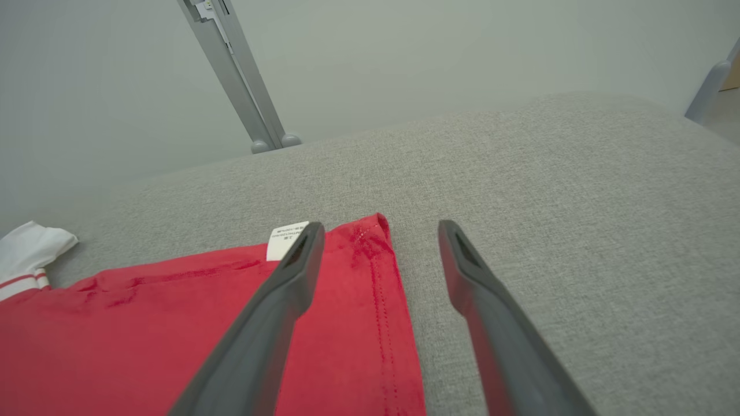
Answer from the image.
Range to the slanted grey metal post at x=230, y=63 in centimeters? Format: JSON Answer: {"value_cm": 50.6}
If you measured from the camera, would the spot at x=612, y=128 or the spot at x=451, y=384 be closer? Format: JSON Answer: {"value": "spot at x=451, y=384"}
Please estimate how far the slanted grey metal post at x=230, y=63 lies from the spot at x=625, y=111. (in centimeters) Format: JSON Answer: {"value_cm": 57.5}
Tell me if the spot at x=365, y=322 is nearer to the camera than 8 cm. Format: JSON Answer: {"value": false}
